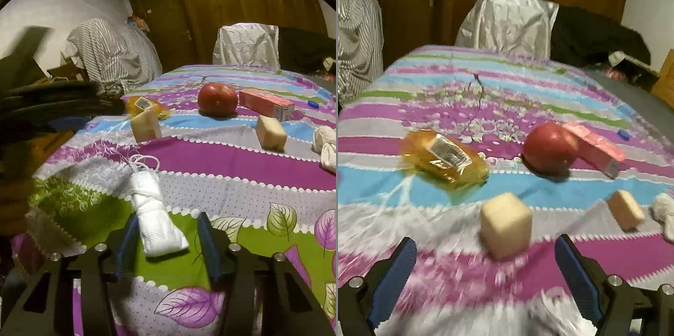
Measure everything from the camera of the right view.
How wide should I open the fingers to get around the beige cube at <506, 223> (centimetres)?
Around 4.3 cm.
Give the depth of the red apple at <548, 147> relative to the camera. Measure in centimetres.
Around 25.6 cm.
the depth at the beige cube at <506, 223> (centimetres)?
Around 15.6 cm.
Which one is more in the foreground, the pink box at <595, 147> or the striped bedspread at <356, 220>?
The striped bedspread.
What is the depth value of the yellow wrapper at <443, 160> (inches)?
Around 8.8 in.
